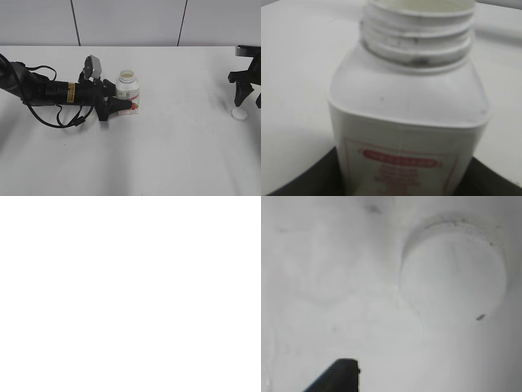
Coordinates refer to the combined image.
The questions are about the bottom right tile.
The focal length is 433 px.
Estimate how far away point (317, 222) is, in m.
0.154
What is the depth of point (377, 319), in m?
0.172
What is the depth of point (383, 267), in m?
0.161
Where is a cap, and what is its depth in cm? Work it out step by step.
Pixel: (452, 274)
Opposite edges: (400, 269), (509, 269)
Apparent size = 509 - 400 = 109 px
Real size: about 3.9 cm
Depth = focal length * real size / apparent size = 433 * 3.9 / 109 = 15.5 cm
